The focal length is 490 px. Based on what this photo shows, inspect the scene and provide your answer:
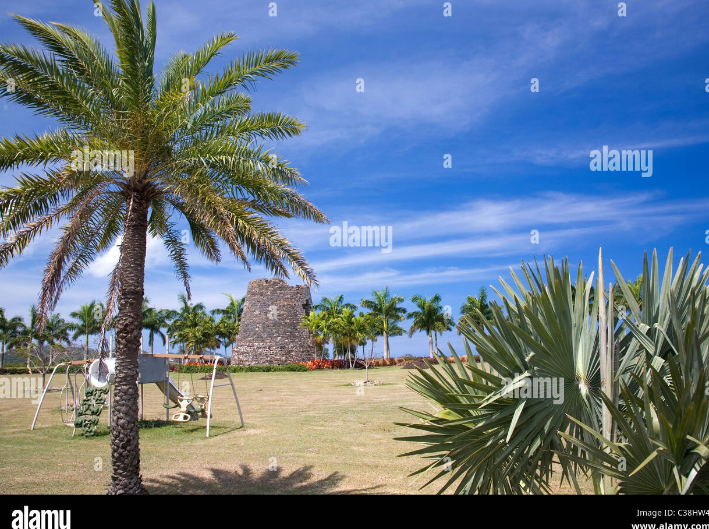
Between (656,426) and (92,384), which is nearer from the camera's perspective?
(656,426)

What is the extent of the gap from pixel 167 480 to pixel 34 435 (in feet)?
23.4

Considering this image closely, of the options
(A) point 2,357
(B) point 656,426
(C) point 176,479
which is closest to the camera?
(B) point 656,426

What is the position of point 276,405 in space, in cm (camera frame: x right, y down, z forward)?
(-315, 568, 1961)

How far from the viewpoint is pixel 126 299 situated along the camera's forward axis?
7.20 m

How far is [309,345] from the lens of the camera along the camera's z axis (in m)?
52.9

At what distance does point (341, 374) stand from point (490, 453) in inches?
1498

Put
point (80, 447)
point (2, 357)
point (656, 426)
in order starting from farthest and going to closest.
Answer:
point (2, 357) → point (80, 447) → point (656, 426)

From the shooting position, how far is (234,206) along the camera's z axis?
7239 millimetres

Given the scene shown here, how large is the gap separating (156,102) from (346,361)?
47597 mm

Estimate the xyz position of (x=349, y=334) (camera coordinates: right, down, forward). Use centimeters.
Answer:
(-50, 706, 4933)

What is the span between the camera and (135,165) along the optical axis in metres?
7.20

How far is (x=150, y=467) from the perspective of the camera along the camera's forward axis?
9.87 m

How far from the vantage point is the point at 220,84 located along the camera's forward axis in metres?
7.71

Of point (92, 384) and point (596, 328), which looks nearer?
point (596, 328)

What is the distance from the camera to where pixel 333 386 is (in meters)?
29.0

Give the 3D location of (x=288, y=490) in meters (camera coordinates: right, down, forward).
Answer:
(-1.11, 3.80, 8.19)

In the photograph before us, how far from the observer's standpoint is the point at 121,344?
706cm

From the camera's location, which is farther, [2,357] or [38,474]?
[2,357]

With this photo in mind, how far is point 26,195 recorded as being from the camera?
22.5ft

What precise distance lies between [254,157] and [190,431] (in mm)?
9694

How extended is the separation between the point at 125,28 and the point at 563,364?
6.96m

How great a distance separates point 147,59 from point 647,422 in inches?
298
